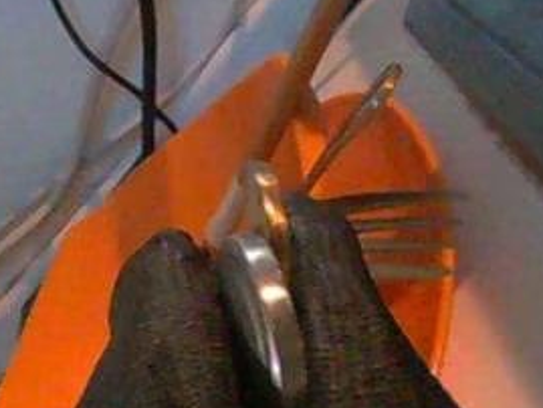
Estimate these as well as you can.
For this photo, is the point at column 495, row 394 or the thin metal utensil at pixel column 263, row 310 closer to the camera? thin metal utensil at pixel column 263, row 310
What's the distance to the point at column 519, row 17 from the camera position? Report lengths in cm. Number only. 29.6
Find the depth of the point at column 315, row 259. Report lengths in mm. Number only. 80
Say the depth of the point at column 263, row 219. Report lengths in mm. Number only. 88
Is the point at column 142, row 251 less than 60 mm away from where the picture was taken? No.
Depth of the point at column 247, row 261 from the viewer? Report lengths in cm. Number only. 8.0
